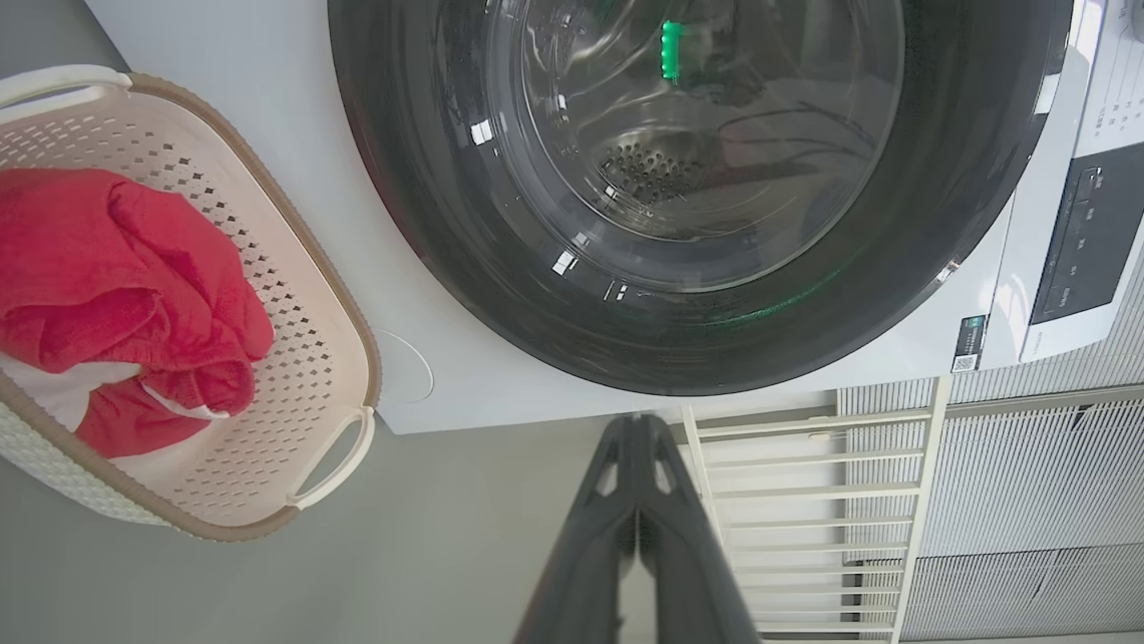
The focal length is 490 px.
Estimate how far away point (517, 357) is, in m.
0.493
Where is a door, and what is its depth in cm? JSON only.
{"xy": [956, 251], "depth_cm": 33.7}
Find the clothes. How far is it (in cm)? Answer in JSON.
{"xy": [102, 270], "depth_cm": 26.0}
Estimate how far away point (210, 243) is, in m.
0.336
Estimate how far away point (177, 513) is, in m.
0.305
